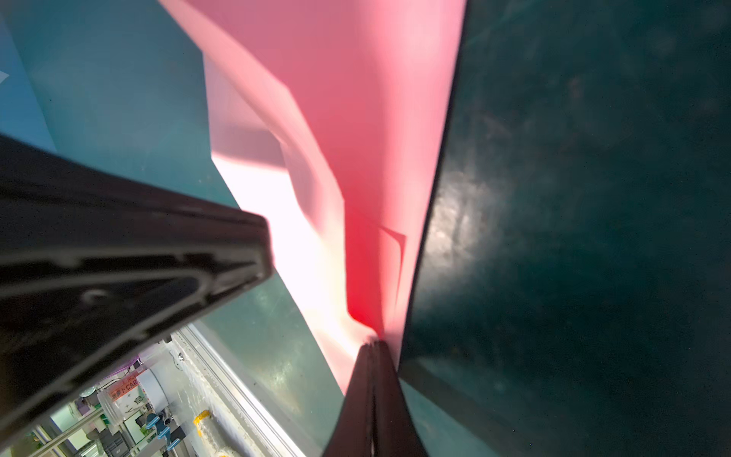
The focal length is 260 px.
### Which is the far one, point 269,350 or point 618,235?
point 269,350

### Which is the far one, point 509,52 or point 329,428?
point 329,428

### Which is the far one, point 369,307 or point 455,125?
point 369,307

### depth of point 396,239
In meters, please.
roughly 0.074 meters

